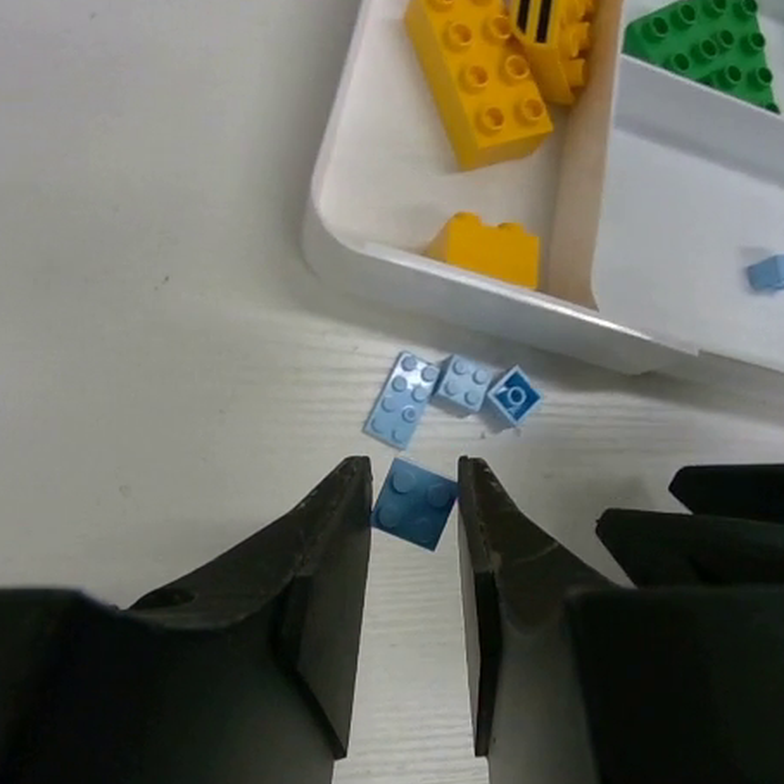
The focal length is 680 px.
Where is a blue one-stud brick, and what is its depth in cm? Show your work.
Location: (415, 501)
Endpoints: (382, 490), (446, 517)
Size in pixels = √((446 − 382)² + (517 − 490)²) = 69 px
Real size ≈ 1.6 cm
Distance from the camera = focal length × real size / size in pixels = 680 × 1.6 / 69 = 15.8 cm
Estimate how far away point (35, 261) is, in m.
0.21
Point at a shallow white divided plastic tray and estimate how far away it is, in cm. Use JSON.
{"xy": [667, 182], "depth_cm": 27.8}
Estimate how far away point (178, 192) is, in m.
0.23
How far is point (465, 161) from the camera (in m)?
0.25
